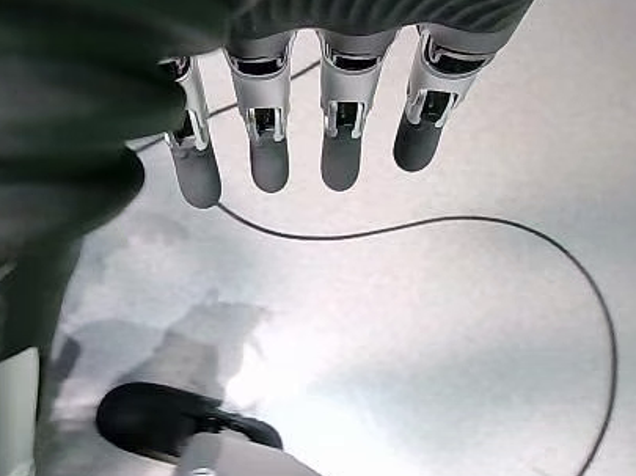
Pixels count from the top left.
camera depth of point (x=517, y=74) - 27.5in
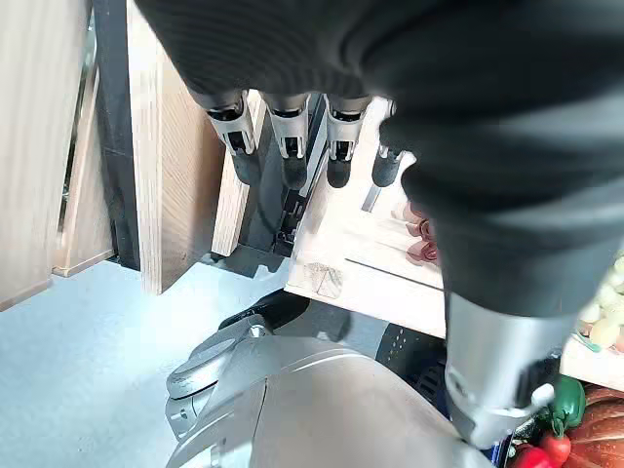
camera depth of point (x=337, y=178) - 7.1in
